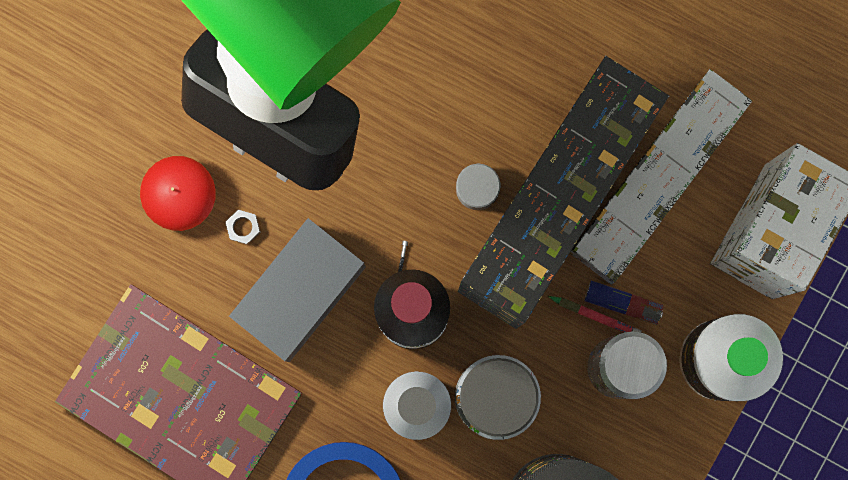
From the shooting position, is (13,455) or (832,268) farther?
(832,268)

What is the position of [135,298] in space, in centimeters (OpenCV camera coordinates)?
(-24.3, 4.9, 179.0)

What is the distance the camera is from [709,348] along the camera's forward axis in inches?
66.26

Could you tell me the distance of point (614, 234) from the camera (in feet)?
5.823

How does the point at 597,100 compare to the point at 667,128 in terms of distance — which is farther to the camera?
the point at 667,128

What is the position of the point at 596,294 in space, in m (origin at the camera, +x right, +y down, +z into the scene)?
(0.145, 0.046, 1.791)

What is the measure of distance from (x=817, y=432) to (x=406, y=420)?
46.11 inches

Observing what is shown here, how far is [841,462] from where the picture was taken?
2.711m

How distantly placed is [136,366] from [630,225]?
43.0 cm

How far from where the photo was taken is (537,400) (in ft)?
5.523

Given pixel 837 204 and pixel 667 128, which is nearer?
pixel 837 204

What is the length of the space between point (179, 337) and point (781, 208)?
0.513 meters

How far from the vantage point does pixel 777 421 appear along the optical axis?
106.87 inches

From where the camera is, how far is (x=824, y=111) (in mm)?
1821

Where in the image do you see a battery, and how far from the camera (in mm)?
(624, 302), 1791 mm

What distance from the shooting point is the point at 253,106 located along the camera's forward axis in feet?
4.757

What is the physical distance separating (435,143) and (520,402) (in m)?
0.260

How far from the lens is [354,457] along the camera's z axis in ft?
5.826

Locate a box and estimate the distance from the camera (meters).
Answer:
(785, 223), 1.654 meters
